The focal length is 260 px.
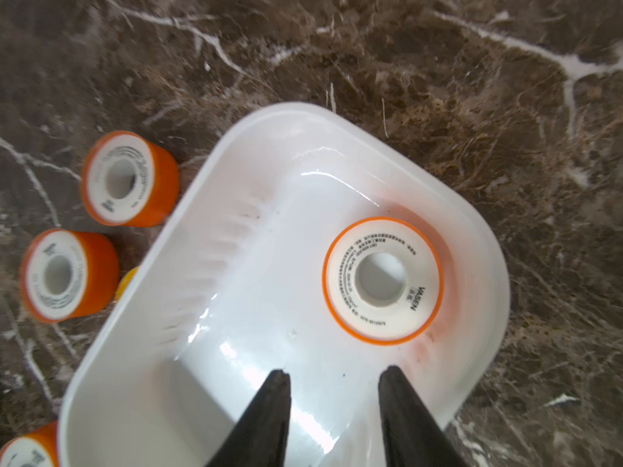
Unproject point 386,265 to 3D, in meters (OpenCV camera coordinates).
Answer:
(0.049, 0.019, 0.165)

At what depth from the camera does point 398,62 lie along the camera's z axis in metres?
0.187

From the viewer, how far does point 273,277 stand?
0.200 m

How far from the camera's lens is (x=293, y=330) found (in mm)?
193

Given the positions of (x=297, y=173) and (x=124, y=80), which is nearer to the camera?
(x=297, y=173)

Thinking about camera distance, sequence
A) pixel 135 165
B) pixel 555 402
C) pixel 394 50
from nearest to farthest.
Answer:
1. pixel 555 402
2. pixel 394 50
3. pixel 135 165

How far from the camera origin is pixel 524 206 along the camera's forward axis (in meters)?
0.157

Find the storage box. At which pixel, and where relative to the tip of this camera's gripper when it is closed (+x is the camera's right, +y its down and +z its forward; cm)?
(488, 259), offset (6.8, -3.9, 1.2)

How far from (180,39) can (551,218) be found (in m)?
0.324

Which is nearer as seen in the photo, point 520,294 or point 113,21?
point 520,294

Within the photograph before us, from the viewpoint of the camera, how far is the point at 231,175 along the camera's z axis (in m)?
0.159

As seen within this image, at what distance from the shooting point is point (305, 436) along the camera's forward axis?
185 millimetres

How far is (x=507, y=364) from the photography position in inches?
6.07

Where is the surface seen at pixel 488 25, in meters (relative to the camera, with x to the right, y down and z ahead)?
(0.123, -0.135, 0.170)

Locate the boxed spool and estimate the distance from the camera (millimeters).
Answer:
(383,283), 163 millimeters

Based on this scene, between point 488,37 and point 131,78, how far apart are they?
30.4 cm

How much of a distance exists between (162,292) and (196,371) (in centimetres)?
7.7

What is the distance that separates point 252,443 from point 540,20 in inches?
10.40

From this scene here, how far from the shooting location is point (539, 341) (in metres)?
0.150
